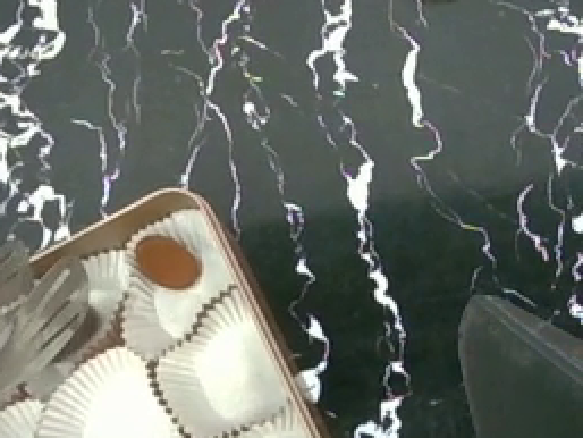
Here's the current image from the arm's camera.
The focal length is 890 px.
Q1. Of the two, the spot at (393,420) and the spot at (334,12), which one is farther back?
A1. The spot at (334,12).

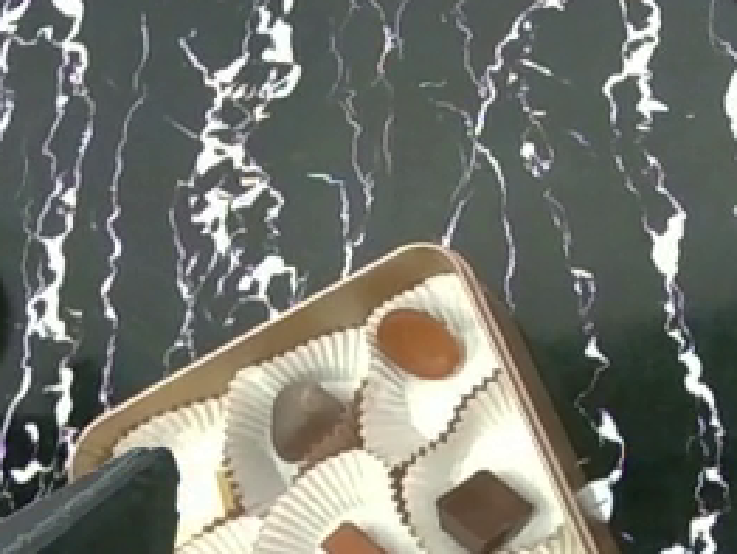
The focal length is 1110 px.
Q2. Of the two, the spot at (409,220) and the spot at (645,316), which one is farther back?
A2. The spot at (409,220).

